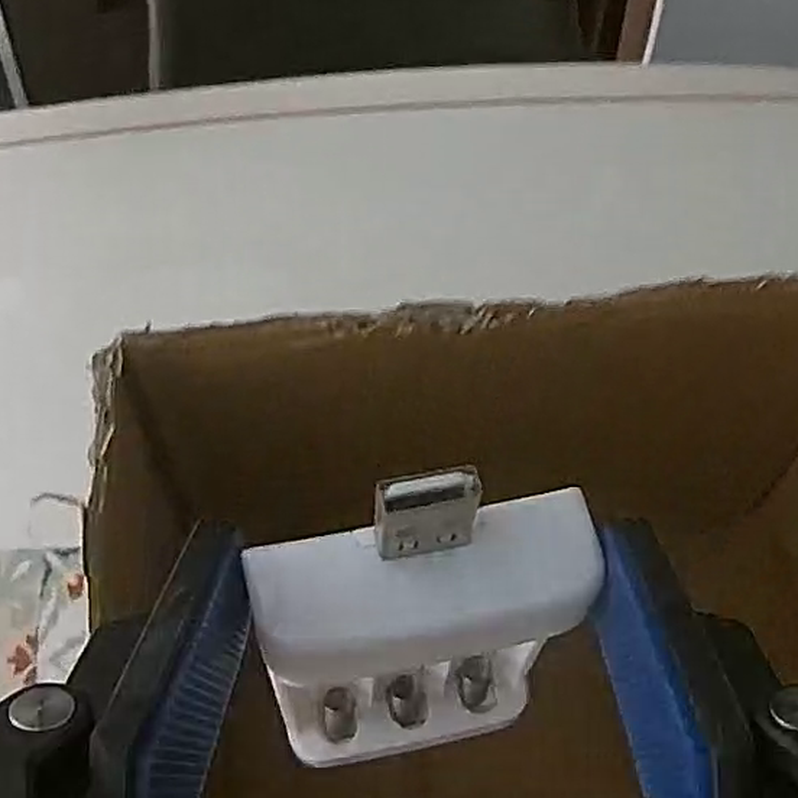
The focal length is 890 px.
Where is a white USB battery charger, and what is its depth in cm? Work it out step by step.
Position in the image: (402, 635)
Opposite edges: (261, 650), (603, 566)
Size in the image = √((603 - 261)² + (650 - 566)²) = 352 px
Physical size ≈ 4.6 cm
Distance from the camera = focal length · physical size / size in the image = 890 · 4.6 / 352 = 11.6 cm
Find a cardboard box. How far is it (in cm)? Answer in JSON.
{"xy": [756, 419], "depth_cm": 27.9}
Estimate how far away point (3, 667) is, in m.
0.301
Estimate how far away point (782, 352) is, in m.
0.249
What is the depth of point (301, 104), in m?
0.515
